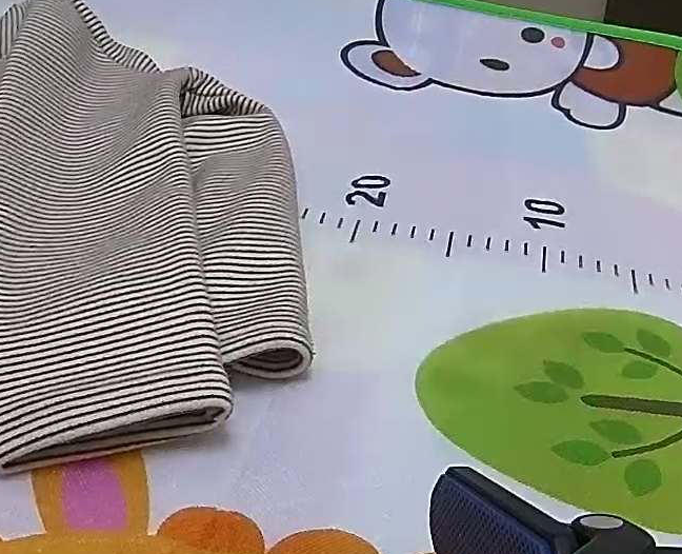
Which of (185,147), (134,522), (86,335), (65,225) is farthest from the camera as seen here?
(185,147)

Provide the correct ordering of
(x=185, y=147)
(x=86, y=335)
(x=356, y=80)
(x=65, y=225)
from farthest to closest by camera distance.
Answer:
(x=356, y=80)
(x=185, y=147)
(x=65, y=225)
(x=86, y=335)

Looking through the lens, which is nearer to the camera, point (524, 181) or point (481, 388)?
point (481, 388)

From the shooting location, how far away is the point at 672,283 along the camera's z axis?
15.30 inches

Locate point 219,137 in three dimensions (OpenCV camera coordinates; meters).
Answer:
(-0.064, -0.075, 0.414)

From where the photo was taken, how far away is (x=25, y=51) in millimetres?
411

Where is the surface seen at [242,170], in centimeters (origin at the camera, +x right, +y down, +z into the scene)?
(-4.9, -5.4, 39.5)

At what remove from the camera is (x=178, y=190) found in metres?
0.362

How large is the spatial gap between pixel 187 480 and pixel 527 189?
26.9 centimetres

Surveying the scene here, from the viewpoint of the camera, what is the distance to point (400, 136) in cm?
48.2

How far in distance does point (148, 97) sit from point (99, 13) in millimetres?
184

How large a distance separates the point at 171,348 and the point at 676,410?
20.8cm

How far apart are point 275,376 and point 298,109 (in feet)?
0.791

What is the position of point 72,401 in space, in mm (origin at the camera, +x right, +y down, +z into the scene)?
(-92, 43, 259)

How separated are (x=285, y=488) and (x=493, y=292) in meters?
0.152

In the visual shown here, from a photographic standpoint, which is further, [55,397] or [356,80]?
[356,80]

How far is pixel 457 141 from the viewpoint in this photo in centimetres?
48.1

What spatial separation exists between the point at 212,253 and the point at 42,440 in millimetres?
118

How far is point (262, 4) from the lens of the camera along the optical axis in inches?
22.74

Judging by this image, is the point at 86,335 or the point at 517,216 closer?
the point at 86,335

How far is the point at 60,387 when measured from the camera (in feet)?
0.865

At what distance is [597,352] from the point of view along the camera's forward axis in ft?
1.112

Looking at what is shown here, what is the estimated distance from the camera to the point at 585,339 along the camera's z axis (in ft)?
1.134
